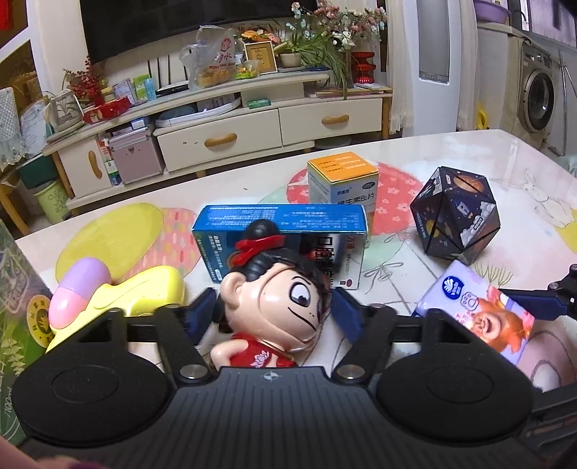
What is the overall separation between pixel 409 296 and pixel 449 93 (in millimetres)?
1348

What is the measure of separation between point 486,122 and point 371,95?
0.838 metres

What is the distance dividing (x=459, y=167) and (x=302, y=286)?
0.257 meters

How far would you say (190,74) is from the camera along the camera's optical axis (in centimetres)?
96.7

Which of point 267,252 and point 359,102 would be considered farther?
point 359,102

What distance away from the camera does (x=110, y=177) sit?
40.23 inches

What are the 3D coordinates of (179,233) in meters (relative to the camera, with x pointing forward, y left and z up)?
(0.214, 0.080, -0.004)

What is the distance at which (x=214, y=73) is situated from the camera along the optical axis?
0.940 m

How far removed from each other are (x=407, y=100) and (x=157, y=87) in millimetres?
1233

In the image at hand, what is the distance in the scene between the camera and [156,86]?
1.097m

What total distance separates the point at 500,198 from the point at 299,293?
0.775 ft

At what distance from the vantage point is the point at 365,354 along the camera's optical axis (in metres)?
0.064

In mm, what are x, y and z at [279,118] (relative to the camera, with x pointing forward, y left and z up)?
(1062, -17, 465)

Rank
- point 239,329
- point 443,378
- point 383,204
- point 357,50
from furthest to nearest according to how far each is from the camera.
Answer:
point 357,50, point 383,204, point 239,329, point 443,378

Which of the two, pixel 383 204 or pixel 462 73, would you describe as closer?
pixel 383 204

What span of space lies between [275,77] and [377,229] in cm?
103.0

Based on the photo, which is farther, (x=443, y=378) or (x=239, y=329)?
(x=239, y=329)

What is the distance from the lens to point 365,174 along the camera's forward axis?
0.513ft

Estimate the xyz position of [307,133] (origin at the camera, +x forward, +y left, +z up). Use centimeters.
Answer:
(112.9, -14.1, 42.3)

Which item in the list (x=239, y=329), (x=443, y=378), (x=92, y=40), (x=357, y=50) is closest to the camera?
(x=443, y=378)

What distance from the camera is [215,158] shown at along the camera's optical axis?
43.22 inches

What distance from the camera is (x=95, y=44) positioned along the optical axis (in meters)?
0.828

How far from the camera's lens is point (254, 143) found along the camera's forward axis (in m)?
1.102
